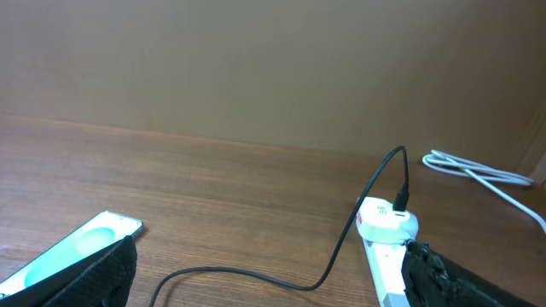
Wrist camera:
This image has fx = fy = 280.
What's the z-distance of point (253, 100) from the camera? roughly 606 mm
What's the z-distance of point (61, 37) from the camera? roughly 579 mm
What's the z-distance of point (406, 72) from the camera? roughly 557 mm
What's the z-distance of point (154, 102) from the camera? roughly 626 mm
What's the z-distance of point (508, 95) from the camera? roughly 562 mm
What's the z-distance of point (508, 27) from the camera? roughly 509 mm
